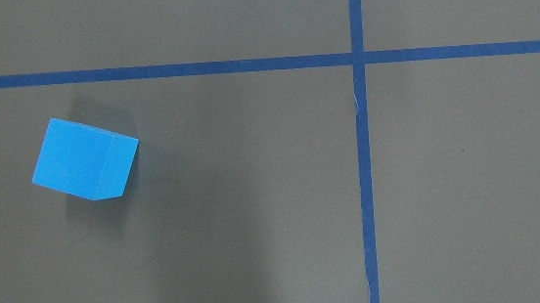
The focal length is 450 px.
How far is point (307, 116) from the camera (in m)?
0.377
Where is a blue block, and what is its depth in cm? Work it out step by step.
Position in the image: (85, 161)
Edges: (41, 149), (128, 173)
Apparent size = √((128 - 41)² + (173 - 149)²) = 90 px
Real size ≈ 6.5 cm
Distance from the camera = focal length · real size / apparent size = 450 · 6.5 / 90 = 32.5 cm
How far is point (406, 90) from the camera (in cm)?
37.7
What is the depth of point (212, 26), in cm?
37.8
